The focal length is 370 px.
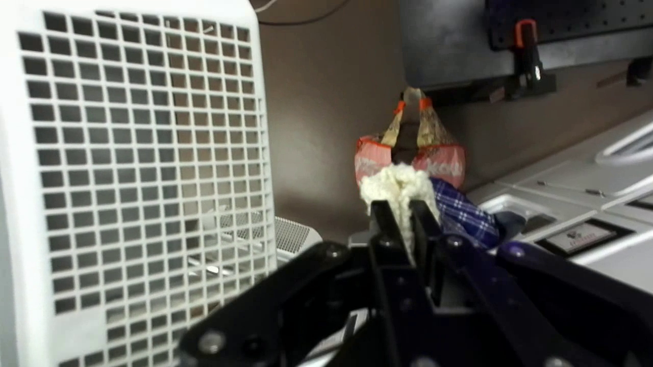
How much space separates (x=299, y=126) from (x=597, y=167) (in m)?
1.163

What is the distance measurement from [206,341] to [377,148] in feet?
4.415

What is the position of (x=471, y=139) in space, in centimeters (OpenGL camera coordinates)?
(62.2, 19.6, -163.9)

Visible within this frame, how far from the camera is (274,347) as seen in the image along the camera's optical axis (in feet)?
0.282

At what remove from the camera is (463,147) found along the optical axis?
164.7cm

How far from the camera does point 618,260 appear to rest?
0.536m

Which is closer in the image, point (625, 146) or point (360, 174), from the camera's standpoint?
point (625, 146)

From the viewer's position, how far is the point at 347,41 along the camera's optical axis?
1709 mm

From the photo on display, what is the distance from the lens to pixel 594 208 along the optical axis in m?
0.764

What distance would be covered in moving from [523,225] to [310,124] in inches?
41.65

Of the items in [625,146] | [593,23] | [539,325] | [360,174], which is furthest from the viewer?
[360,174]

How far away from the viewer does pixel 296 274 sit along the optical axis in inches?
4.27

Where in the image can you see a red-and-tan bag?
[445,158]

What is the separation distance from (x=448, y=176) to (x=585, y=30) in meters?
0.857

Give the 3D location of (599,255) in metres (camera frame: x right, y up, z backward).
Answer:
(0.415, -0.108, -0.576)

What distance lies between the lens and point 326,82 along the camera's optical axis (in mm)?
1731

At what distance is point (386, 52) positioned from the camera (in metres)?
1.683

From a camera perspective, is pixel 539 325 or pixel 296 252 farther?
pixel 296 252
